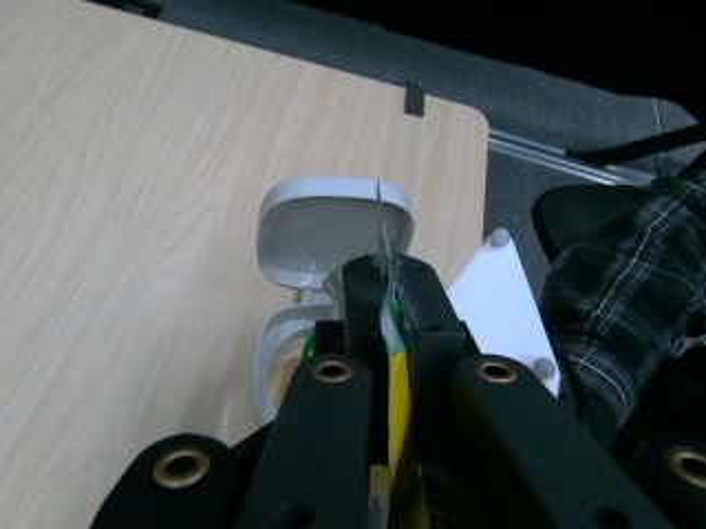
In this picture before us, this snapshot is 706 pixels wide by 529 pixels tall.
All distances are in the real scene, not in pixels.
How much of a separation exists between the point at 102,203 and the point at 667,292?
0.42m

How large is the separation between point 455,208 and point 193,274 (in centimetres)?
24.4

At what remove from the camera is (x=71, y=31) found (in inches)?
18.94

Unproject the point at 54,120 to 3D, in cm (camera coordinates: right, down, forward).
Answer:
(-26.8, -13.0, 42.1)

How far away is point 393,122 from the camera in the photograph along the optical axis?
498 millimetres

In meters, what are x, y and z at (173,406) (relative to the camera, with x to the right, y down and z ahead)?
(-0.121, 0.096, 0.319)

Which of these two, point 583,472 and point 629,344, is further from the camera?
point 629,344

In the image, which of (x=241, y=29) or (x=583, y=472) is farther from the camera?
(x=241, y=29)

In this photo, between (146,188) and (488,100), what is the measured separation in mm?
1401

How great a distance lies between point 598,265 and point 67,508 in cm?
37.4

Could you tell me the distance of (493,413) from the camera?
64 millimetres

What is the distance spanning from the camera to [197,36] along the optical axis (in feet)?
1.68

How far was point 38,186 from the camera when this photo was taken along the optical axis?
38.5cm

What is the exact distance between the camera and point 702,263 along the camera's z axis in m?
0.33

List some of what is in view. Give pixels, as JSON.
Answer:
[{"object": "white flip-top container", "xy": [290, 355]}]

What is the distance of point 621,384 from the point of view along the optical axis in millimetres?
294

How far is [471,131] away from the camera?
0.51 meters

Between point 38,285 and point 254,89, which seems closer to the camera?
point 38,285
